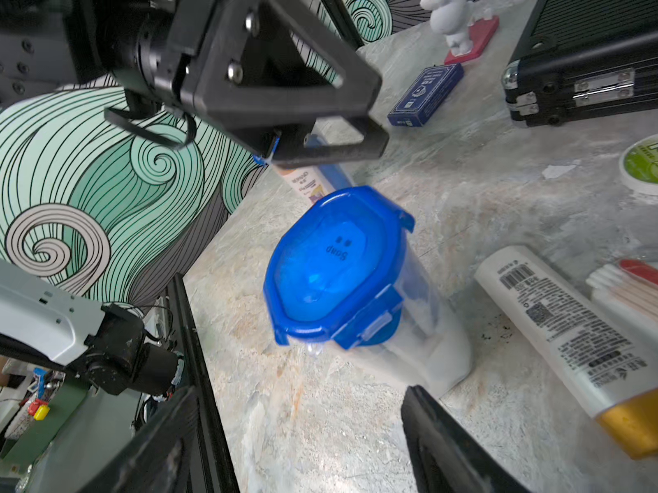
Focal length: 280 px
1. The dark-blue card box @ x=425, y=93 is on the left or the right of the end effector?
right
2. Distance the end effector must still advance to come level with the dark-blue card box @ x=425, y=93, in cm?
37.2
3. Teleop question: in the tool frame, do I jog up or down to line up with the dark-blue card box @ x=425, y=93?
up
